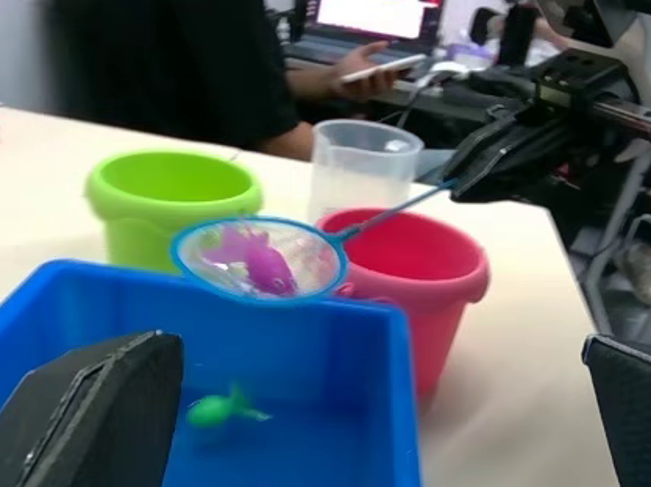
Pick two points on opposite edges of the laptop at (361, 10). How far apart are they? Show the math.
Real span: about 29.2 cm
Edges: (307, 2), (440, 23)
Apparent span = sqrt((440 - 307)^2 + (23 - 2)^2) = 135 px
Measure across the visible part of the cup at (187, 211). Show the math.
Real span: about 9.4 cm
Edges: (96, 211), (256, 211)
Apparent span = 256 - 96 = 160 px
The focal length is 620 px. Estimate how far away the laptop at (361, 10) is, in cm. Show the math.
Distance = focal length * real span / apparent span = 620 * 29.2 / 135 = 134.1 cm
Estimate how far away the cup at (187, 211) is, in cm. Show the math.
Distance = focal length * real span / apparent span = 620 * 9.4 / 160 = 36.4 cm
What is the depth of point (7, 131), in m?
0.731
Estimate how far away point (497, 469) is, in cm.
35.4
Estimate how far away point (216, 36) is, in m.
0.867
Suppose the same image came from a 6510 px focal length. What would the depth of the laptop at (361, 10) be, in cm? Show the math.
Distance = focal length * real span / apparent span = 6510 * 29.2 / 135 = 1408.1 cm
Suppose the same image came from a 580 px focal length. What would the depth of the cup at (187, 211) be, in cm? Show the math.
Distance = focal length * real span / apparent span = 580 * 9.4 / 160 = 34.1 cm
